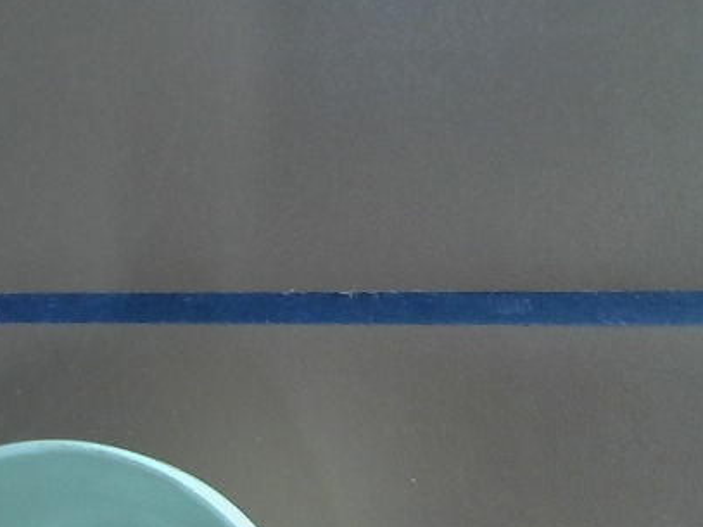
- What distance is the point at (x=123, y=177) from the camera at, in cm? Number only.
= 25.6
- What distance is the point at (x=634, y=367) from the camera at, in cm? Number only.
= 23.6
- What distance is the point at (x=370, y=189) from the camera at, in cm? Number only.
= 24.9
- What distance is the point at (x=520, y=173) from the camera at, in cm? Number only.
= 24.5
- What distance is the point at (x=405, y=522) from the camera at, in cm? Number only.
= 23.7
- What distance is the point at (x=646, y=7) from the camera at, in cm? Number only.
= 24.8
